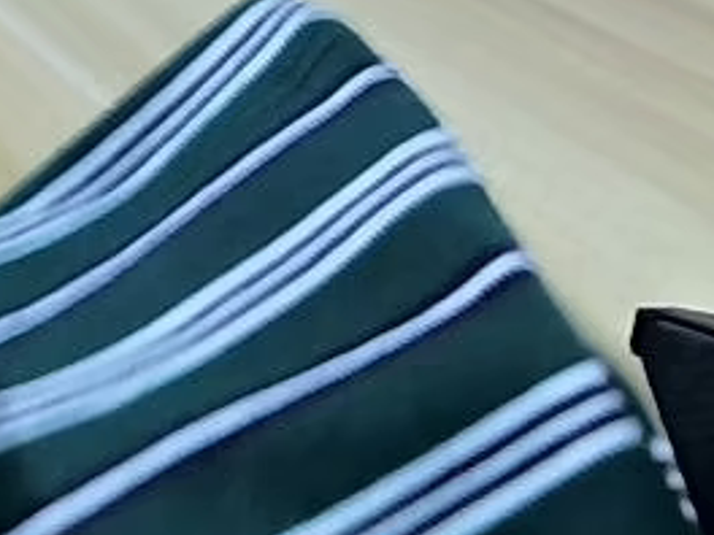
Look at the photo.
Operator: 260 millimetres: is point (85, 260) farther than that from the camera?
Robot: no
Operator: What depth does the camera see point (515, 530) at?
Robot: Estimated at 94 millimetres.
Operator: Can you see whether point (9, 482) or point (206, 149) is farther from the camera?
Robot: It would be point (206, 149).
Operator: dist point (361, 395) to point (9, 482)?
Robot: I get 43 millimetres.
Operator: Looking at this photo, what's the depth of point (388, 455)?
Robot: Around 99 millimetres.
